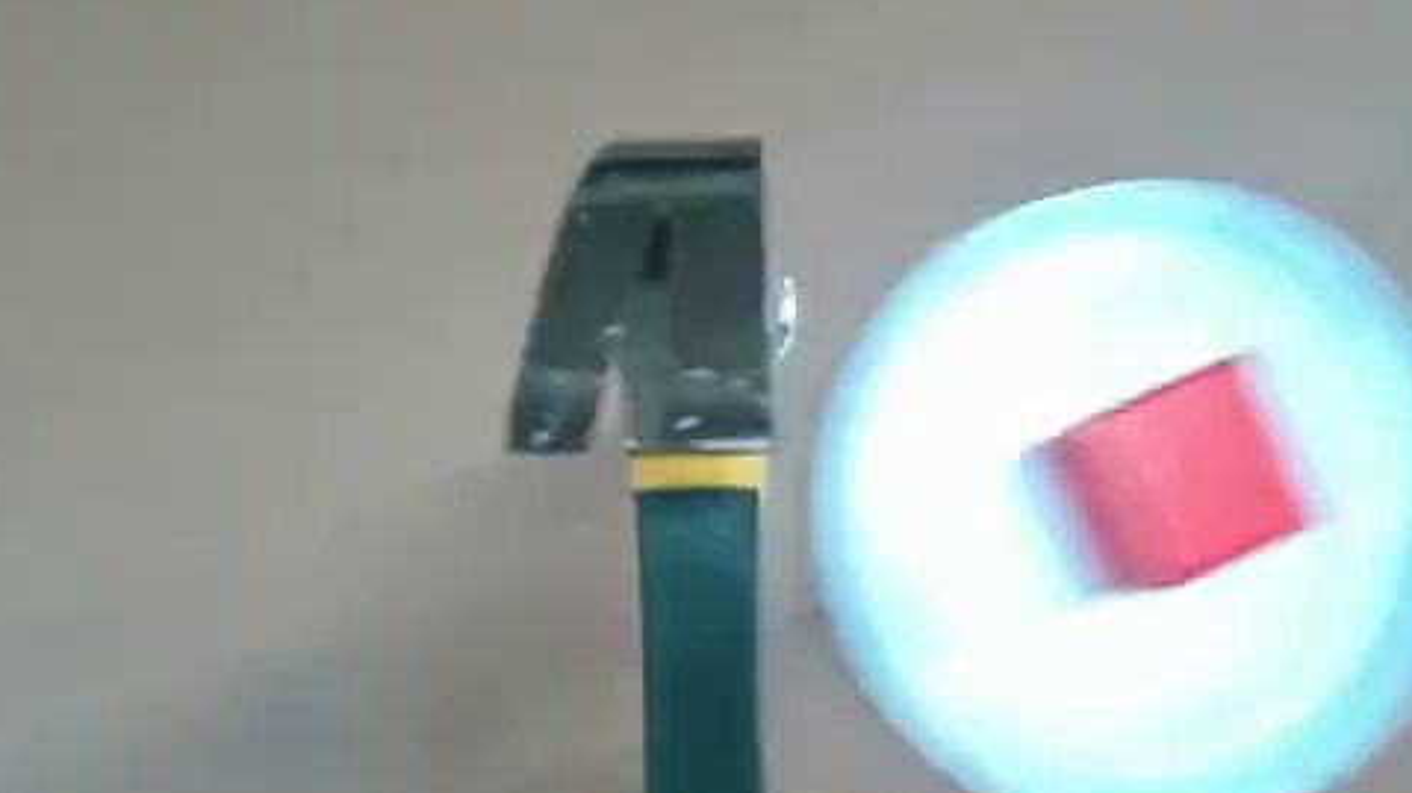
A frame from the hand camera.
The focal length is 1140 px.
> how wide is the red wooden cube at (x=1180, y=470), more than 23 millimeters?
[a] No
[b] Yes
b
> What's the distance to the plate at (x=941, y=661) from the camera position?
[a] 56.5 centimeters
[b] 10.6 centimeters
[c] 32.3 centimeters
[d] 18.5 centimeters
c
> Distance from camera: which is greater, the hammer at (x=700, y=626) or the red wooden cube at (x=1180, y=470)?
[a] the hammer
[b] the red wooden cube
b
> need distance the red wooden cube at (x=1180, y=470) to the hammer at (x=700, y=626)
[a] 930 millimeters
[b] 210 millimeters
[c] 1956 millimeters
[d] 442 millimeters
b
